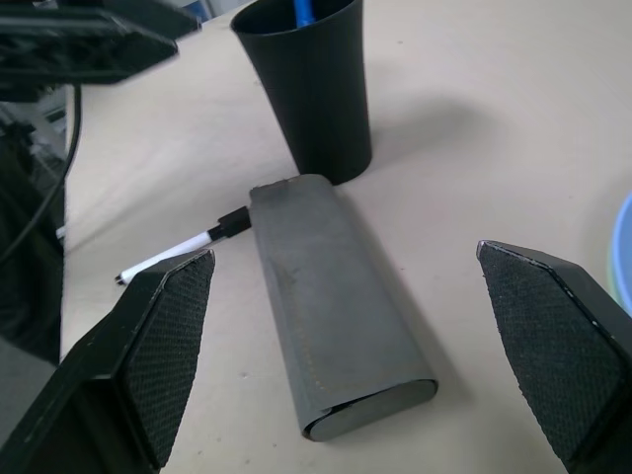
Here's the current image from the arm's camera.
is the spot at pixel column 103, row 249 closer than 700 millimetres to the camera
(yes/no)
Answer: Yes
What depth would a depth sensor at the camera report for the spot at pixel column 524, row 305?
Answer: 81 millimetres
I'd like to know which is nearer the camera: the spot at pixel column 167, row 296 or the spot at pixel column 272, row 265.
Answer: The spot at pixel column 167, row 296
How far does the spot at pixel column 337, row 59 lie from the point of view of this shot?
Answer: 220 millimetres
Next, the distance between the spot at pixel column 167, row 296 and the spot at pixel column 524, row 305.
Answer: 72 millimetres
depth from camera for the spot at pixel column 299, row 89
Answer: 229 millimetres
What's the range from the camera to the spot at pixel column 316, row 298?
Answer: 177 millimetres
